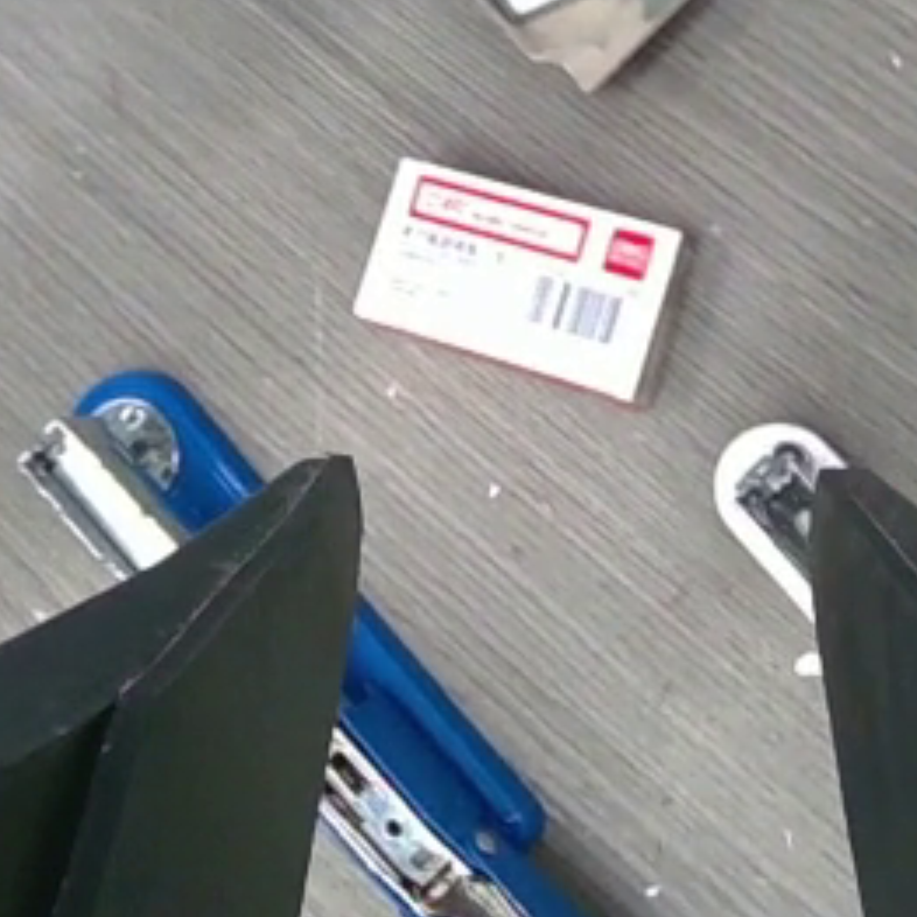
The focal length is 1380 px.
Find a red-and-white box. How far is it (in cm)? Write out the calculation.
Position in the image: (537, 281)
Edges: (380, 232), (665, 319)
Apparent span = √((665 − 380)² + (319 − 232)²) = 298 px
True span ≈ 6.9 cm
Depth = focal length × true span / apparent span = 1380 × 6.9 / 298 = 32.0 cm
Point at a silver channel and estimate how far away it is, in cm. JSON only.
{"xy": [71, 463], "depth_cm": 31.2}
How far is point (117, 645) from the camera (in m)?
0.09
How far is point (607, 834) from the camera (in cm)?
30.5
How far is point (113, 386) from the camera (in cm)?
33.9
